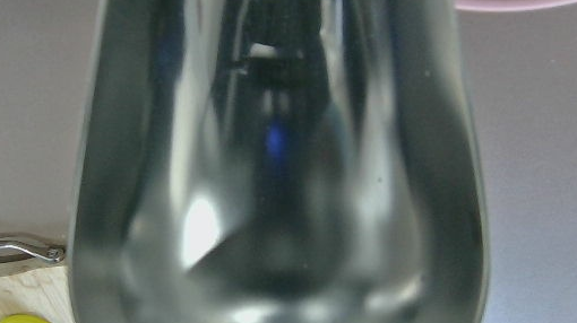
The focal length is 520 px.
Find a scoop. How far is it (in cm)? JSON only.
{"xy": [277, 238], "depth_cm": 10.6}
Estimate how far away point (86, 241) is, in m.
0.109
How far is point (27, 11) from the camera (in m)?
0.285
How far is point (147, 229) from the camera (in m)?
0.108
